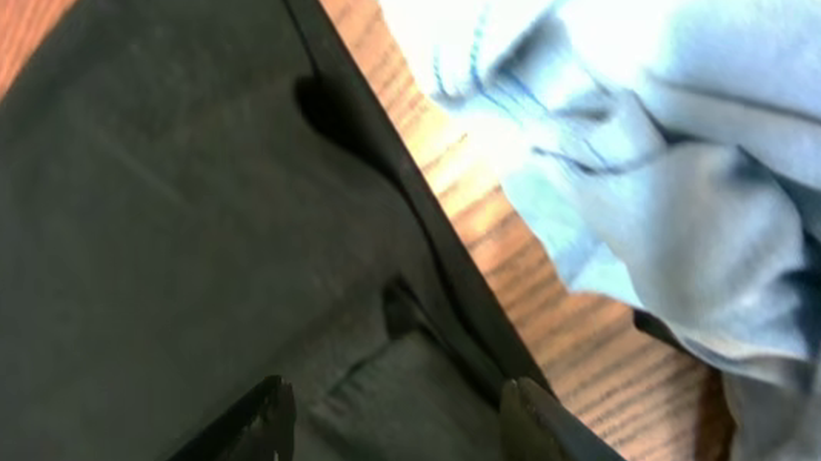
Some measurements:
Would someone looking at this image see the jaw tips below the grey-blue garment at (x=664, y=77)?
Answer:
yes
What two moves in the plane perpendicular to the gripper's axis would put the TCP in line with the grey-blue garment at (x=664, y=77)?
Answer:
right 0.04m, up 0.06m
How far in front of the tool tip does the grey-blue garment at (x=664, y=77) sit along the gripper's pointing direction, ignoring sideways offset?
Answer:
0.01m
